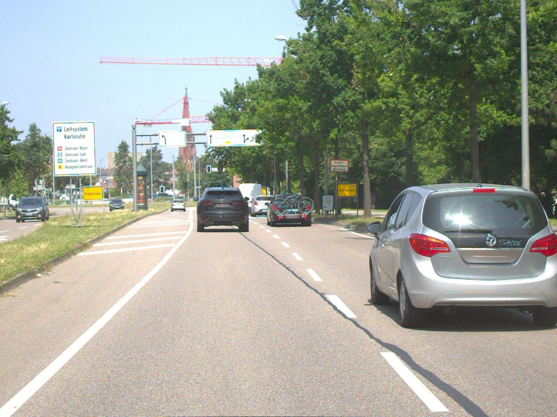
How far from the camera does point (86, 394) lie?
875cm

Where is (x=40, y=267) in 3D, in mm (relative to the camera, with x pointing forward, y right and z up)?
(20093, -4016, -998)

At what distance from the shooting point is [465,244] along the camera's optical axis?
12.0 m

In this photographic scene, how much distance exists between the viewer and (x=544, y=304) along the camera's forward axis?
39.1 feet

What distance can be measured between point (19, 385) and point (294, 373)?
2.27m

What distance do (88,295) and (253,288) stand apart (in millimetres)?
2709

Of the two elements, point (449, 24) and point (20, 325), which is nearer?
point (20, 325)

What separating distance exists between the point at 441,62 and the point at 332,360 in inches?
934

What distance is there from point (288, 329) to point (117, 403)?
15.0ft

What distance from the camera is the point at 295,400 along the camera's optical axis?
28.8ft

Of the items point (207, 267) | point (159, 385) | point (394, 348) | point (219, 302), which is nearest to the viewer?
point (159, 385)

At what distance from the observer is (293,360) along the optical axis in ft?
34.9

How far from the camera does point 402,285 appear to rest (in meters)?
13.8

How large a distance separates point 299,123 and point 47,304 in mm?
58406

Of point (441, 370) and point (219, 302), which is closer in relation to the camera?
point (441, 370)

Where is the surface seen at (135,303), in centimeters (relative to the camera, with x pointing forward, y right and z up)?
(1577, -190, -125)

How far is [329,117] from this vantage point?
6235 cm

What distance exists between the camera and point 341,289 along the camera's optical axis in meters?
18.1

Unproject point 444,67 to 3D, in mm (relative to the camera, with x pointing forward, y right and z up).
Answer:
(33306, 4622, 3919)

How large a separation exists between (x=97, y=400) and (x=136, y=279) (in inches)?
447

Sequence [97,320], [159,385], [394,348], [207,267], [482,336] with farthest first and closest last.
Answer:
[207,267] → [97,320] → [482,336] → [394,348] → [159,385]

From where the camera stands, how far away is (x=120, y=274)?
20.8 m
